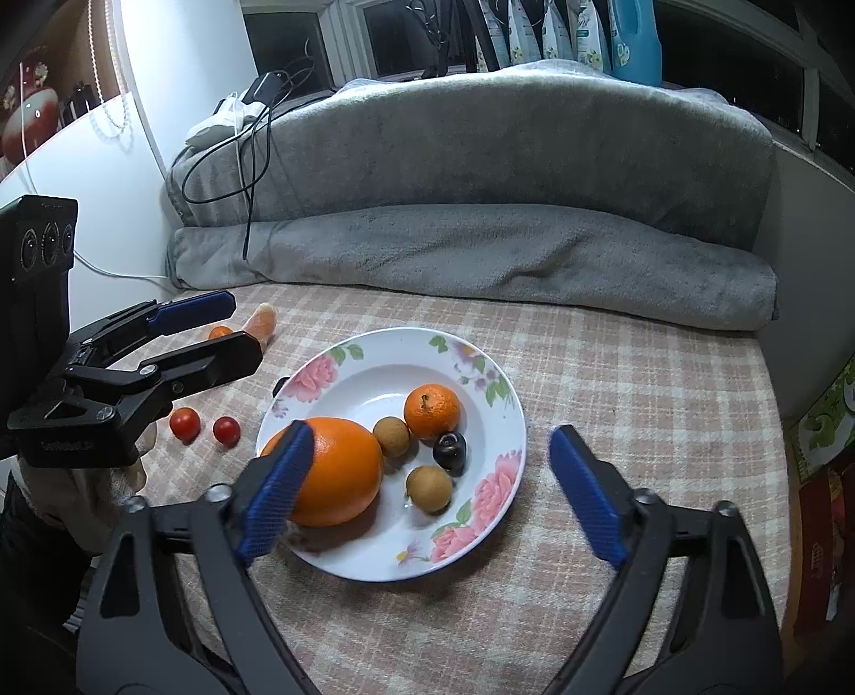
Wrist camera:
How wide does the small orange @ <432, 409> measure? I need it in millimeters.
35 millimeters
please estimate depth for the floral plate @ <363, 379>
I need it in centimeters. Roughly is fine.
25 centimeters
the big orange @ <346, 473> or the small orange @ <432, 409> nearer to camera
the big orange
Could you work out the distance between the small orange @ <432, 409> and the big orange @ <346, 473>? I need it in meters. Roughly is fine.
0.07 meters
